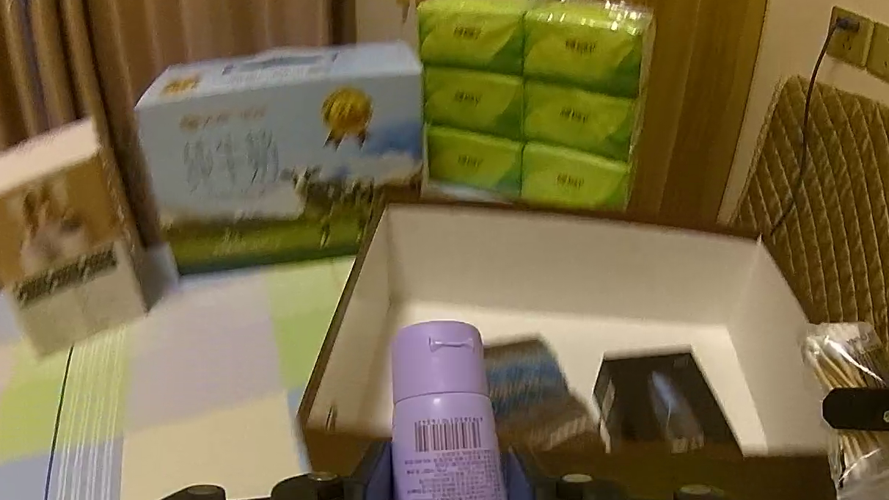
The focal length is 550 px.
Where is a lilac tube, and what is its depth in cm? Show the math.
Position in the image: (449, 464)
Edge pixels: (393, 475), (500, 457)
Size in the image = sqrt((500 - 393)^2 + (475 - 457)^2) = 109 px
Actual size ≈ 2.7 cm
Distance from the camera = focal length * actual size / size in the image = 550 * 2.7 / 109 = 13.6 cm
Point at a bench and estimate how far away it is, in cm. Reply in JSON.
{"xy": [174, 383], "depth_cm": 42.5}
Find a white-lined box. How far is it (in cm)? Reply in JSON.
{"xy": [746, 295], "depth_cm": 45.4}
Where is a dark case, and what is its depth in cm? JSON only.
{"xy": [665, 398], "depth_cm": 37.0}
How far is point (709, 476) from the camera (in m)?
0.257
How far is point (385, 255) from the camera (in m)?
0.459
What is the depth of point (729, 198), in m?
0.976
